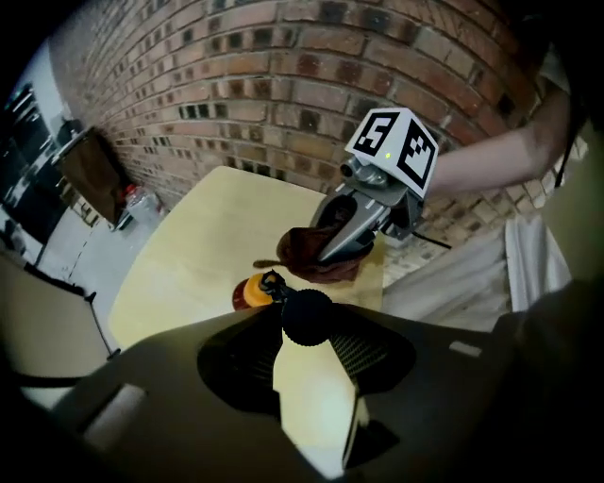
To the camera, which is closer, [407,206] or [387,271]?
[407,206]

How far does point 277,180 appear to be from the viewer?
1.437 feet

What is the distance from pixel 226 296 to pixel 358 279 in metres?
0.286

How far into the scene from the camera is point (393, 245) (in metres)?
0.538

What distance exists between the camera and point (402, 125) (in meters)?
0.085

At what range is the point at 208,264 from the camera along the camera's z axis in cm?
27.4

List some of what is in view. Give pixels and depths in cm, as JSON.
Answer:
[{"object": "brown cloth", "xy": [312, 257], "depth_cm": 15.5}]

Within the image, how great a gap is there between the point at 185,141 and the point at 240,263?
1.814 ft

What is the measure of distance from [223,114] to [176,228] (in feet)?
1.128

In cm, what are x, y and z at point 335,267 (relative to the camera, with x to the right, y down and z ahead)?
(3.6, 3.5, 16.0)

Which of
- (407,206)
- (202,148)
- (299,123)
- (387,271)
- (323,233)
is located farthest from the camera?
(387,271)

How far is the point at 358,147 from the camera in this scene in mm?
139

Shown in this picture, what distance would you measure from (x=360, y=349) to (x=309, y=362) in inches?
8.95

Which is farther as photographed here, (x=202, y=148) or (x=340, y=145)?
(x=202, y=148)

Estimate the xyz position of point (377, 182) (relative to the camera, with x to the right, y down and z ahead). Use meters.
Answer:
(0.073, -0.055, 0.129)

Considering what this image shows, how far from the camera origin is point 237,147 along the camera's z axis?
0.383 metres

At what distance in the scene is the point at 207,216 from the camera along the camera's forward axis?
1.096 feet

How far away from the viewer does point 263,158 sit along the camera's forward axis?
1.286ft
